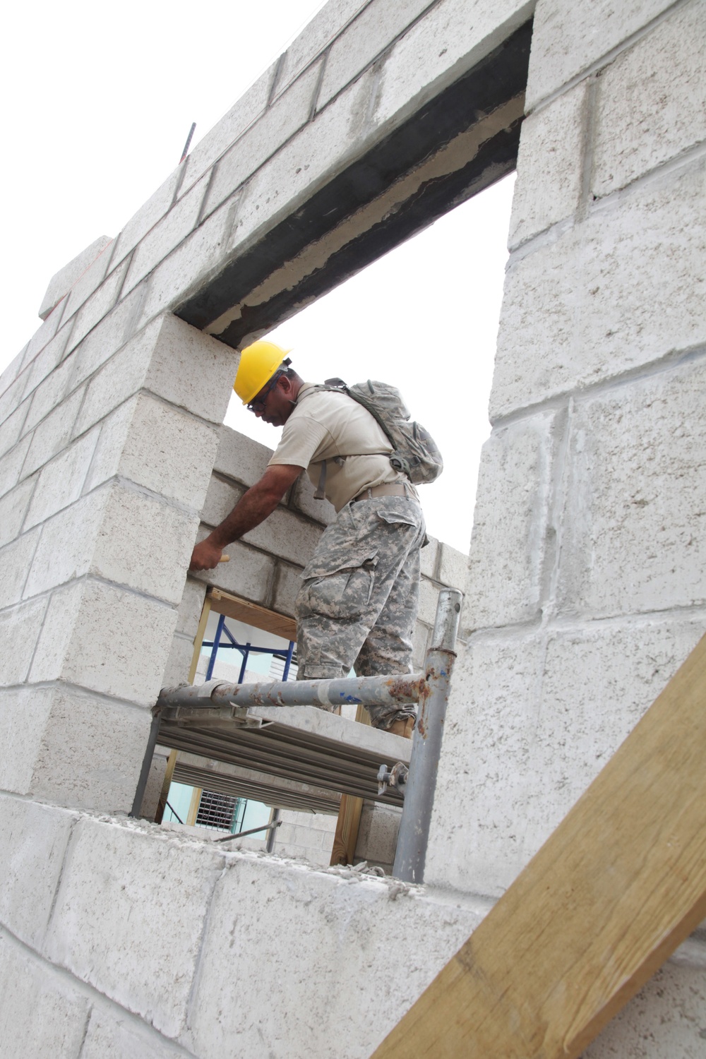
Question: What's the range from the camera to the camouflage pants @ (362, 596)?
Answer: I'd estimate 134.7 in.

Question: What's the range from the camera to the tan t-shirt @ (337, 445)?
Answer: I'd estimate 141.9 in.

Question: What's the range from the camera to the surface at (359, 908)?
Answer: I'd estimate 74.9 in.

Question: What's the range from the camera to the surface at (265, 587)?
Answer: I'd estimate 150.6 in.

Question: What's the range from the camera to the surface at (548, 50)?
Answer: I'd estimate 85.3 in.

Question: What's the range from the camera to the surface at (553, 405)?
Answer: I'd estimate 76.3 in.

